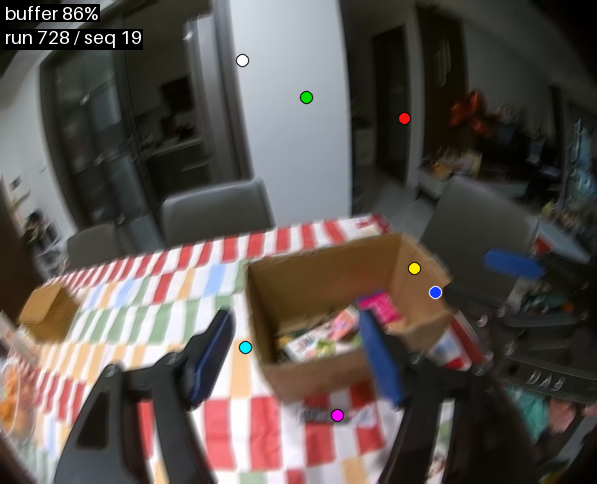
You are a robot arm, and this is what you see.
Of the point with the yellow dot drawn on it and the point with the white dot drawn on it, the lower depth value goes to the point with the yellow dot drawn on it.
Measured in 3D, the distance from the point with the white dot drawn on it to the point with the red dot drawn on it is 213.8 cm.
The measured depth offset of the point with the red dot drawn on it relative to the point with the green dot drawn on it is 114.6 cm.
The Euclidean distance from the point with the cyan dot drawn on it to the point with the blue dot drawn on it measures 30.2 cm.
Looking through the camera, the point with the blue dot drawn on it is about 25.2 cm away.
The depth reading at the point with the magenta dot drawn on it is 23.8 cm.
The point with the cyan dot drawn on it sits 35.4 cm from the camera.
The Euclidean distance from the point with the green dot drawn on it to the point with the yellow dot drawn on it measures 113.3 cm.
